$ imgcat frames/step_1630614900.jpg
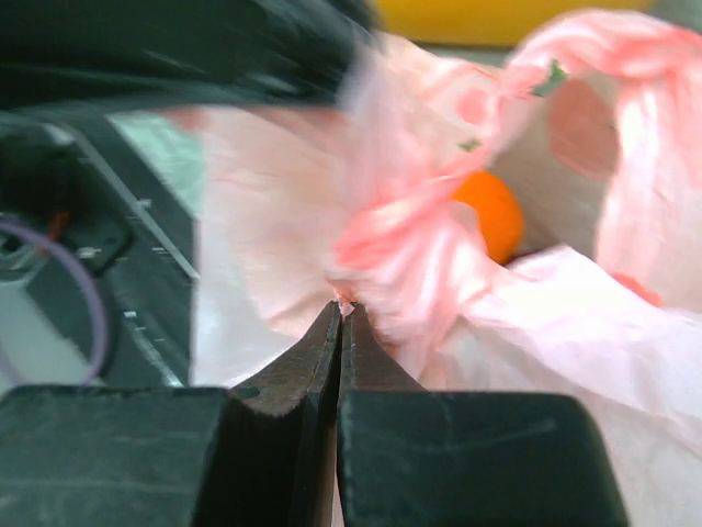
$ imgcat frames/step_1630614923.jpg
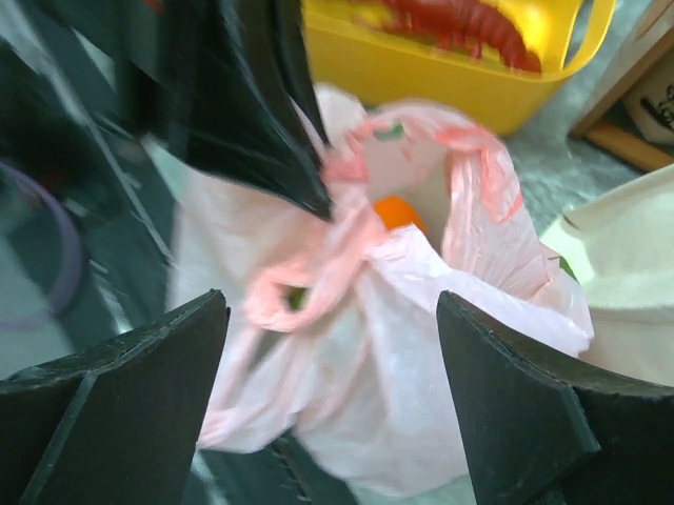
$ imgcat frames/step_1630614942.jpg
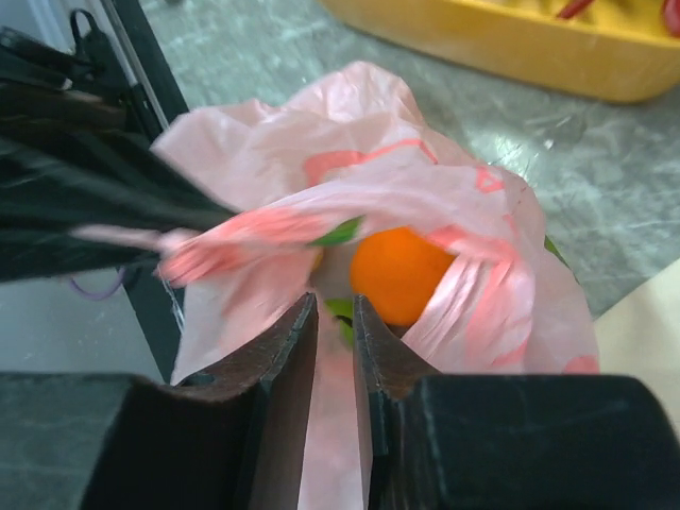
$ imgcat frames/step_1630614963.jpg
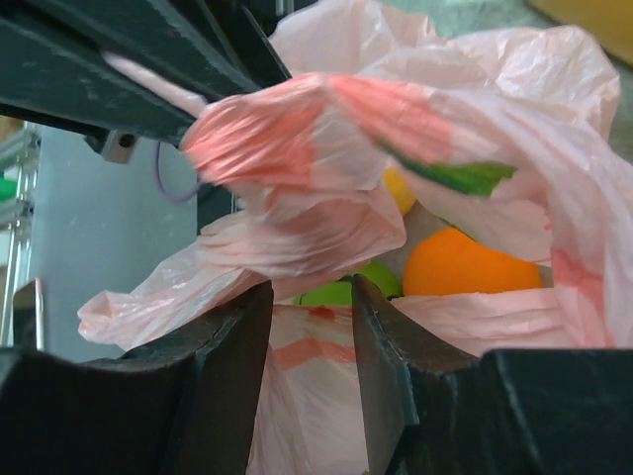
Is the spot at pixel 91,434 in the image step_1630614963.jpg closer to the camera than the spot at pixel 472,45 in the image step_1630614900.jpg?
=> yes
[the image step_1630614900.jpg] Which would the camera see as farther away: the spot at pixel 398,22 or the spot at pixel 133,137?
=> spot at pixel 133,137
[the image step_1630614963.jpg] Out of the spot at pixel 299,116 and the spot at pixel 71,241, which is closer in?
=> spot at pixel 299,116
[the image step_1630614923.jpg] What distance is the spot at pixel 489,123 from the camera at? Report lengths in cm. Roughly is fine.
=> 39
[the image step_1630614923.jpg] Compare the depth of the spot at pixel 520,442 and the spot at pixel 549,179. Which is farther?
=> spot at pixel 549,179
